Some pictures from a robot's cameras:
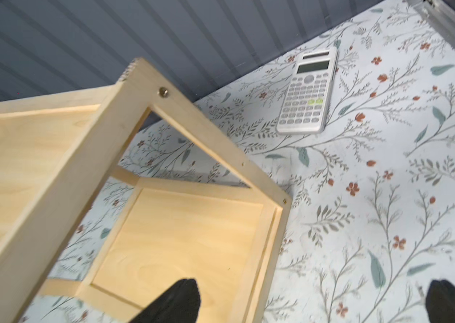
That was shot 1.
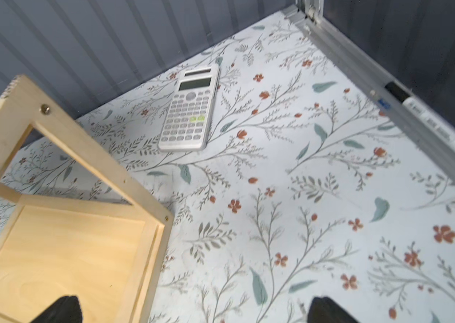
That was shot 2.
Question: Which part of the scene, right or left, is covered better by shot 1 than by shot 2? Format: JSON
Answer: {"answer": "left"}

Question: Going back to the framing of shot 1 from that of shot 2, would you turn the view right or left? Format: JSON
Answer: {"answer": "left"}

